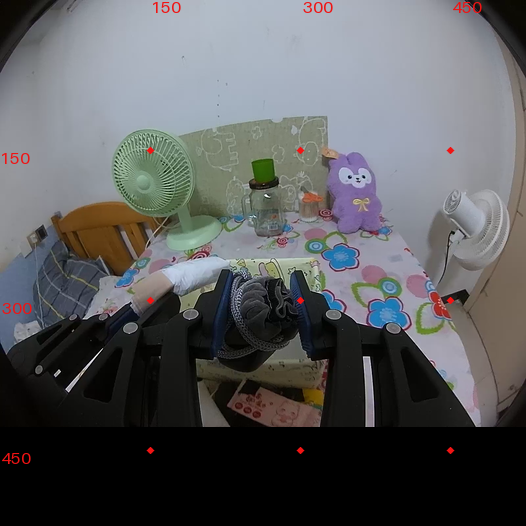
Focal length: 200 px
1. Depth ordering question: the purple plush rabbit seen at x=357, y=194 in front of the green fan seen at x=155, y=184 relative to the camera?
Nope.
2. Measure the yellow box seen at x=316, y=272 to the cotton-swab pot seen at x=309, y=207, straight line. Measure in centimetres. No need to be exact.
That's roughly 31 centimetres.
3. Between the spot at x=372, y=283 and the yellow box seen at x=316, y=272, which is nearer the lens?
the yellow box seen at x=316, y=272
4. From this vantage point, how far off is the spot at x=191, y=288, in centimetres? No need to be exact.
The camera is 13 centimetres from the spot at x=191, y=288.
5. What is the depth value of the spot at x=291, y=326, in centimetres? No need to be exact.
Approximately 9 centimetres.
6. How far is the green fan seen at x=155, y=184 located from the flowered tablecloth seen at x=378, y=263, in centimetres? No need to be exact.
~49 centimetres
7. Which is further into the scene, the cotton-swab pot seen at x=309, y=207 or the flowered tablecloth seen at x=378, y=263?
The cotton-swab pot is further away.
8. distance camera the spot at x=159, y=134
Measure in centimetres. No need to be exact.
Around 34 centimetres.
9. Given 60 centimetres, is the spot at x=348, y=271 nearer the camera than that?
Yep.
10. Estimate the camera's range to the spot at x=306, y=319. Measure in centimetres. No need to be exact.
The camera is 8 centimetres from the spot at x=306, y=319.
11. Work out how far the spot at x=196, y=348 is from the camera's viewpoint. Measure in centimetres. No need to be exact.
Around 6 centimetres.
